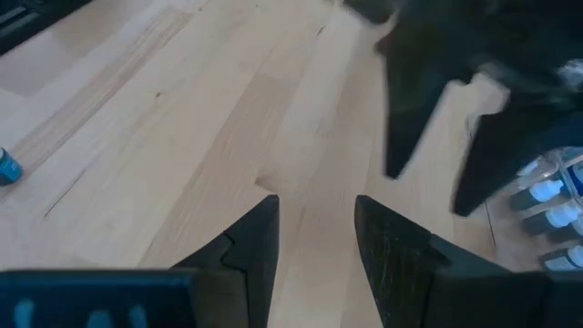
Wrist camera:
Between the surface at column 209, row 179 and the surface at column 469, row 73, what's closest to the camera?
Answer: the surface at column 469, row 73
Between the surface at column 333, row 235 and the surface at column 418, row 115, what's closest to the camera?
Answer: the surface at column 418, row 115
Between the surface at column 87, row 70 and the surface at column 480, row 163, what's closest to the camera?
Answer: the surface at column 480, row 163
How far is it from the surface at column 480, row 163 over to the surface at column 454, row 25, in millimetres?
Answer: about 77 mm
